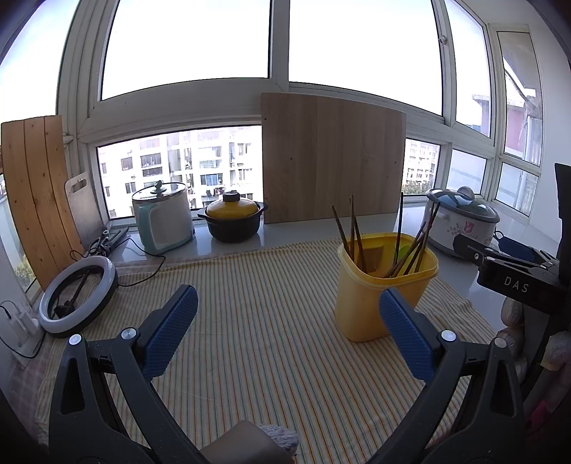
As far as I can tell, the spot at pixel column 353, row 246 is 32.4 centimetres from the camera.
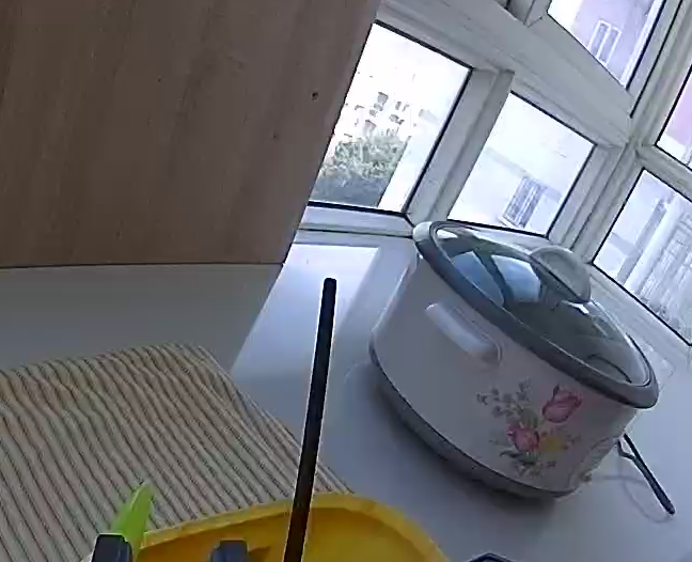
As far as I can tell, the spot at pixel column 517, row 202 is 158.4 centimetres from the camera.
